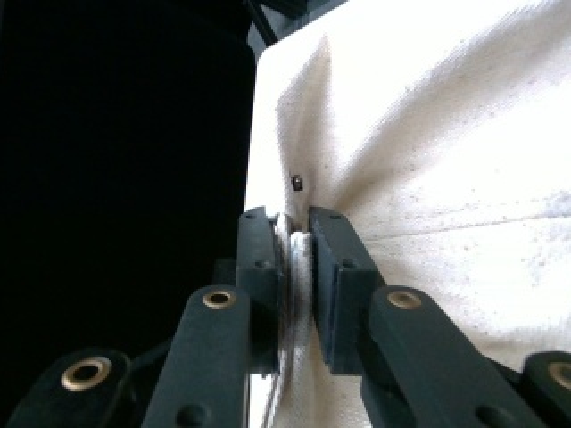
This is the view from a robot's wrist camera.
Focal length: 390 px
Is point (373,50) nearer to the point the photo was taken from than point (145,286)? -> Yep
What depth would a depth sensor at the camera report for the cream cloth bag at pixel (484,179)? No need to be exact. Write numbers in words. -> One hundred eighty-two millimetres
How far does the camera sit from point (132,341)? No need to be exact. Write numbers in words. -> One thousand two hundred twenty-nine millimetres
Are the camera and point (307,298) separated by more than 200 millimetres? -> Nope
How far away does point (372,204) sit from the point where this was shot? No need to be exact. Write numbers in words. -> One hundred ninety-two millimetres
